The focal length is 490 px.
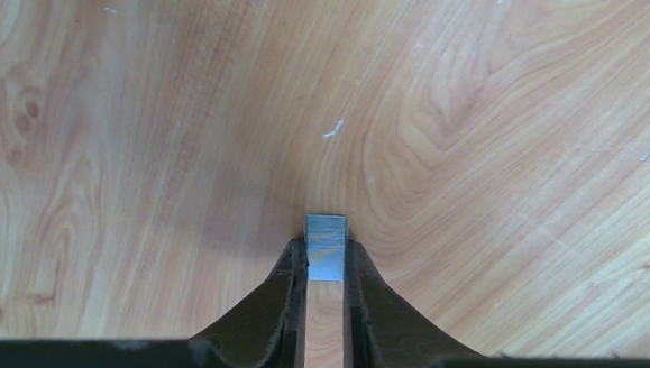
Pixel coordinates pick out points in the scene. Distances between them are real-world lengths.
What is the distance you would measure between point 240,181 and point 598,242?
113mm

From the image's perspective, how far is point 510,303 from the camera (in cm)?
17.0

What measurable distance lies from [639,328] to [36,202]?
0.21 metres

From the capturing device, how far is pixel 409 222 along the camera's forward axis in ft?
0.47

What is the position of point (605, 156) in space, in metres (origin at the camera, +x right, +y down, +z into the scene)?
(0.077, -0.007, 0.131)

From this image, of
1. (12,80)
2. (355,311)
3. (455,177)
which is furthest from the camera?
(455,177)

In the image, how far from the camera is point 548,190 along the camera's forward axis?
0.454ft

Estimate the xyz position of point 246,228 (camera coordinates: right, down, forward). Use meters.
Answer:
(-0.023, 0.013, 0.146)

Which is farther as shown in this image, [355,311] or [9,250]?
[9,250]

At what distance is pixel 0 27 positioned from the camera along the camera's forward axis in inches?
4.23

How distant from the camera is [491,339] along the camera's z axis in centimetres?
18.3

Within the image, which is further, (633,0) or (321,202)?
(321,202)

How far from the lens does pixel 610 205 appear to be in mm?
142

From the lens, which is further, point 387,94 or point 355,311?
point 387,94

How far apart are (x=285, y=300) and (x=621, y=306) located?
0.460 ft

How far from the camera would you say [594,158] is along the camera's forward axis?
0.432ft

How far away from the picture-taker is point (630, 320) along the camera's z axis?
17.7 centimetres

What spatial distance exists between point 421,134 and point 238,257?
0.07 m

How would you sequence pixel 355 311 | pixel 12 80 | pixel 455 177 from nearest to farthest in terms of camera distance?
pixel 355 311, pixel 12 80, pixel 455 177

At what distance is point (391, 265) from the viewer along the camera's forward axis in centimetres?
15.6

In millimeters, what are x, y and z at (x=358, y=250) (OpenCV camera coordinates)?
(9, 18, 131)

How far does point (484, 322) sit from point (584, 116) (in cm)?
8.7

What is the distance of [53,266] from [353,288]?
106 mm
